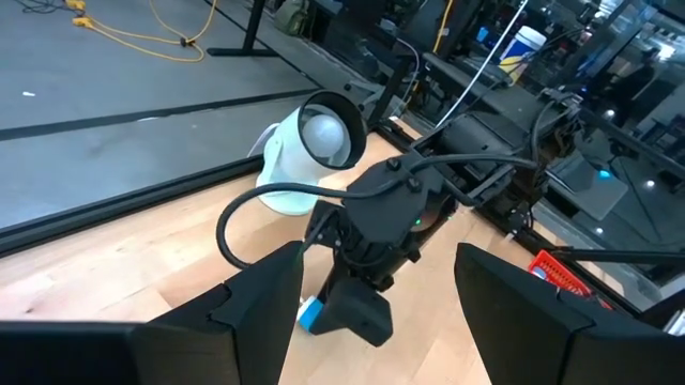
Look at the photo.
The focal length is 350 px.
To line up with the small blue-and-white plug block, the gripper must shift left.
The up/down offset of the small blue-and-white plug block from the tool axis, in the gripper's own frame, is 20.4 centimetres down.
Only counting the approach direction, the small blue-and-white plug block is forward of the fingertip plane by 24.1 centimetres.
